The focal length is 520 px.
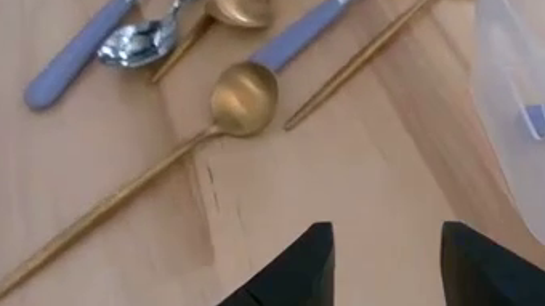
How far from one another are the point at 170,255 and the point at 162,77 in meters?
0.109

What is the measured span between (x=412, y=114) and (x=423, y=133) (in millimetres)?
14

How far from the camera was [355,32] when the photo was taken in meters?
0.304

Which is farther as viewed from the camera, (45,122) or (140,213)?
(45,122)

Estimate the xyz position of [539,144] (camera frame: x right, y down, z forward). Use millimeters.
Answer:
(134, -4, 244)

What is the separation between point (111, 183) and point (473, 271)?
21.5cm

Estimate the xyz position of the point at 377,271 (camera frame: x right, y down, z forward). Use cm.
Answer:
(4.6, 5.2, 22.3)

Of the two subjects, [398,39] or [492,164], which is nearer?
[492,164]

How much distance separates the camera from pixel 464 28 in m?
0.296

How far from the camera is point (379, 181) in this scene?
0.247 metres

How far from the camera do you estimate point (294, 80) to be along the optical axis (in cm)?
29.0

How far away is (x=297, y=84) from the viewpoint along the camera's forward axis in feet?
0.944

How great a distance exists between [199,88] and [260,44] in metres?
0.045

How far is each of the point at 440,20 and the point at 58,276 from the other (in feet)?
0.798

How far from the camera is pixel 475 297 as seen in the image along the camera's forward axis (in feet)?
0.274

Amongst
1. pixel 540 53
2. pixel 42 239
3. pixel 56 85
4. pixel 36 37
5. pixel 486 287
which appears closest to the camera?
pixel 486 287

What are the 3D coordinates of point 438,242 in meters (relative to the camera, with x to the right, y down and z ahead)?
(0.075, 0.040, 0.226)

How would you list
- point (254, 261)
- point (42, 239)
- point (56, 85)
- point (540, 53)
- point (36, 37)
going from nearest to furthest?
point (254, 261) → point (42, 239) → point (540, 53) → point (56, 85) → point (36, 37)

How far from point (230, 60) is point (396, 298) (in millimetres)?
164

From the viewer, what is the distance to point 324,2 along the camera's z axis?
1.015 feet

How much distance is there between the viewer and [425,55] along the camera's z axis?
28.8cm

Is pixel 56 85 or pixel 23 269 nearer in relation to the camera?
pixel 23 269

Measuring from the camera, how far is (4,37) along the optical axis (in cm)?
33.7
